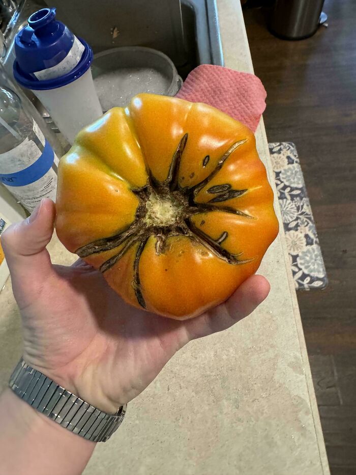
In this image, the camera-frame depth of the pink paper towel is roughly 565 mm.
